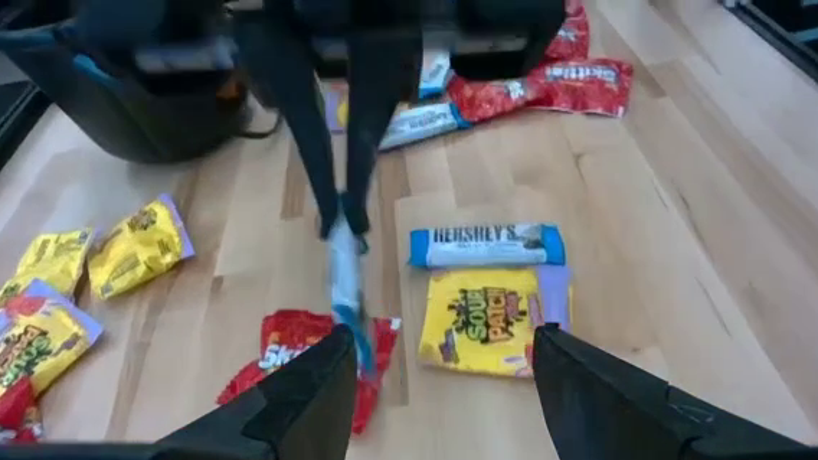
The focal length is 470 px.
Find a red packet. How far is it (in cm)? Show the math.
Location: (588, 84)
Edge pixels: (534, 80), (630, 89)
Span in pixels = √((630 - 534)² + (89 - 80)²) = 96 px
Real span ≈ 7.4 cm
Distance from the camera = focal length × real span / span in pixels = 470 × 7.4 / 96 = 36.2 cm
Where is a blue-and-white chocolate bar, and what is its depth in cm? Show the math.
Location: (510, 244)
Edge pixels: (410, 247), (563, 243)
Span in pixels = √((563 - 410)² + (247 - 243)²) = 153 px
Real span ≈ 9.3 cm
Distance from the camera = focal length × real span / span in pixels = 470 × 9.3 / 153 = 28.6 cm
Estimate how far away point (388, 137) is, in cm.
37.3
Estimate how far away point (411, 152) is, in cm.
37.0
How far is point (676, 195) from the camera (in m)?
0.30
